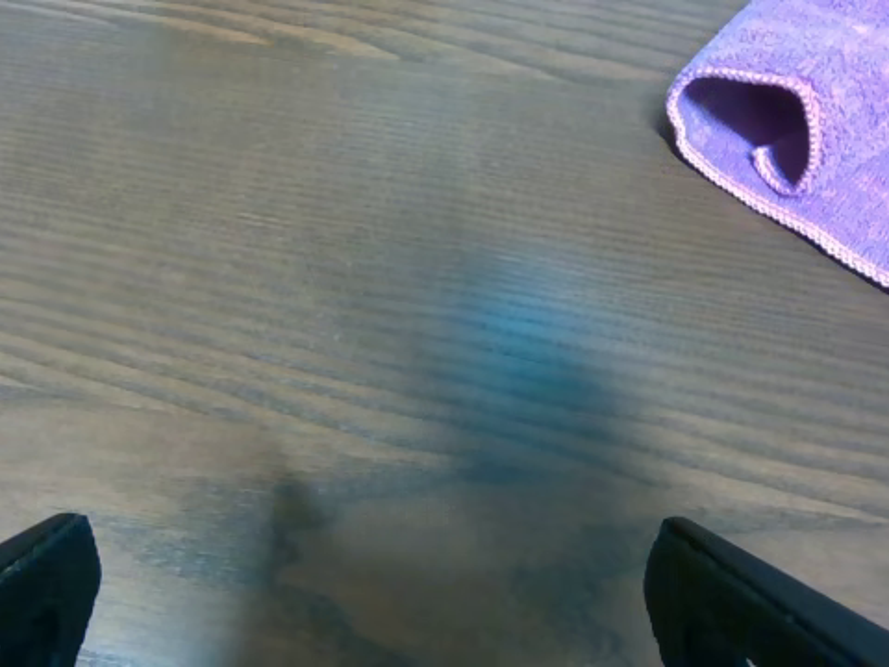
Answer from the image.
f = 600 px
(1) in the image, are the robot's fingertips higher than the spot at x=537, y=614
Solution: Yes.
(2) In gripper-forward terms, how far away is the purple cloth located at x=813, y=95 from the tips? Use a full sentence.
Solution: Counting only the direction the gripper points, the purple cloth located at x=813, y=95 is ahead of the jaw tips by 6.1 inches.
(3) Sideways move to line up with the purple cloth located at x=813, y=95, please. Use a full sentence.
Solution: Measured sideways from the fingers, the position of the purple cloth located at x=813, y=95 is 6.2 inches to the right.
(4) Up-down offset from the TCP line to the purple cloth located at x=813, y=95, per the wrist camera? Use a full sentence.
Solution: To bring the jaws onto the purple cloth located at x=813, y=95 vertically in the wrist view, the gripper should travel 2.2 inches up.
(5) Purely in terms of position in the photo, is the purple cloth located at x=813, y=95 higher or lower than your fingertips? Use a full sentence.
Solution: In the photo, the purple cloth located at x=813, y=95 appears higher than the fingertips.
